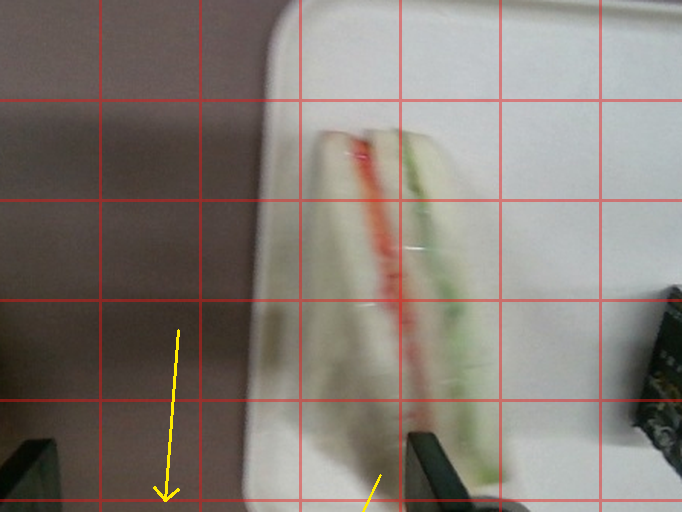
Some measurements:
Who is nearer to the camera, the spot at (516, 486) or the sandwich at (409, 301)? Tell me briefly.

Looks like the sandwich at (409, 301).

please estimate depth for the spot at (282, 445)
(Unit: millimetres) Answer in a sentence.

The camera is 296 millimetres from the spot at (282, 445).

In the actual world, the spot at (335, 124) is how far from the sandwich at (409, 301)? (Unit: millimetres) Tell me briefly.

Straight line: 92 millimetres.

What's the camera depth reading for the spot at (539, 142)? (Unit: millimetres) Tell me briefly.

264 millimetres or so.

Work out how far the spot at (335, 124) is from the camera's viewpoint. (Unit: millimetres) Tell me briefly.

260 millimetres.

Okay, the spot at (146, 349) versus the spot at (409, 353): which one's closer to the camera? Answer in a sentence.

That would be the spot at (409, 353).

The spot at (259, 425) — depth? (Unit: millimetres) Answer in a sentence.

Its depth is about 291 millimetres.

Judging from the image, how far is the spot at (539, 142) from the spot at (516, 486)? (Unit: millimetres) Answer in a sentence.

They're about 172 millimetres apart.

